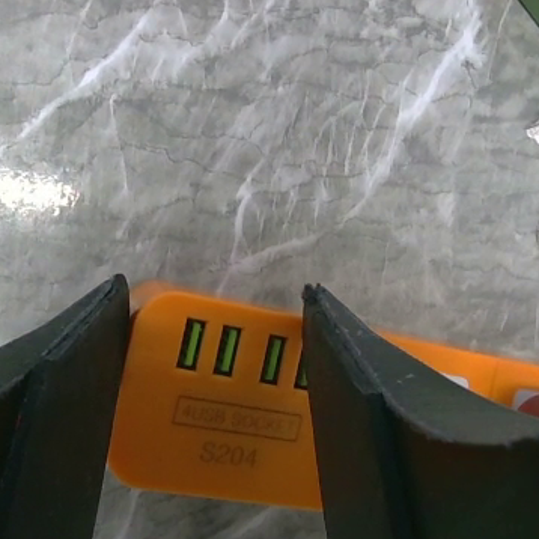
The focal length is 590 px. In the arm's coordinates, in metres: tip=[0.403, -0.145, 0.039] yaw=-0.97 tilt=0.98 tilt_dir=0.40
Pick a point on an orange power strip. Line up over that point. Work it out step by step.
Orange power strip: at (213, 419)
Where the gripper would land: (215, 296)
Error right in the picture ≈ -0.002 m
Error up in the picture ≈ -0.029 m
Picture right, in the arm's axes = (cos(yaw), sin(yaw)) = (cos(-0.97), sin(-0.97)) = (0.565, -0.825)
Picture up, in the arm's axes = (-sin(yaw), cos(yaw)) = (0.825, 0.565)
Move = error right × picture right + error up × picture up = -0.002 × (0.565, -0.825) + (-0.029) × (0.825, 0.565) = (-0.025, -0.015) m
New position = tip + move = (0.403, -0.145) + (-0.025, -0.015) = (0.378, -0.160) m
Length of the move = √((-0.025)² + (-0.015)²) = 0.029 m
Lined up before moving (within 0.02 m)? 0.029 ≥ 0.02, so no
